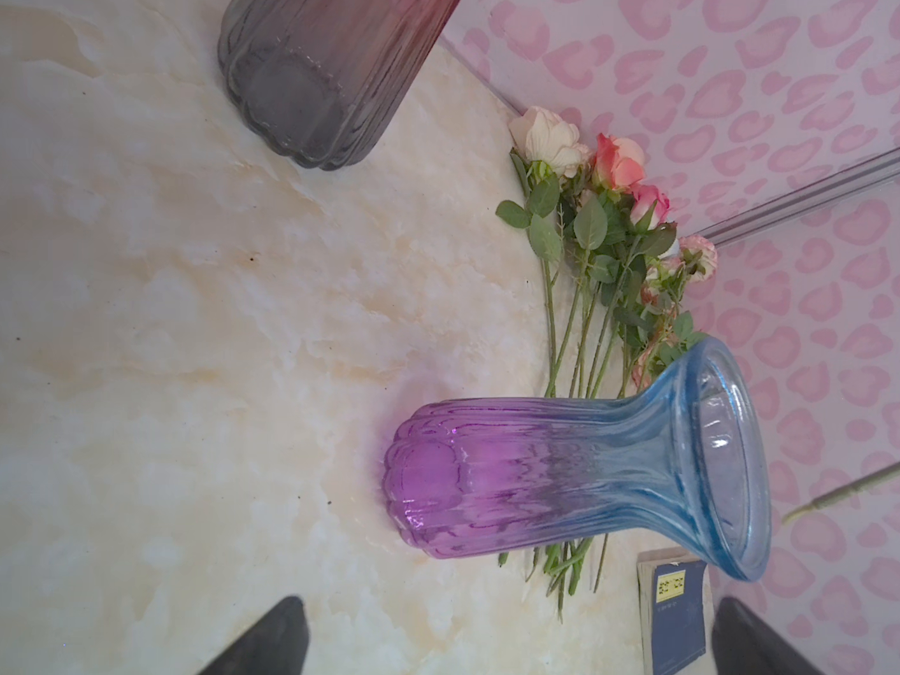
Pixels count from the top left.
Q: When the wrist drifts right in the image from above the blue book, is it going toward or away from the purple-blue vase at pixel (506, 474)?
A: Away from
Q: If the blue book were spun around to face directly away from the purple-blue vase, which side of the picture would it be facing, right or left?
A: Right
Q: Comparing closeness to the camera, which of these claims is accurate: the white rose at pixel (544, 134) is nearer or the purple-blue vase is nearer?
A: The purple-blue vase is nearer
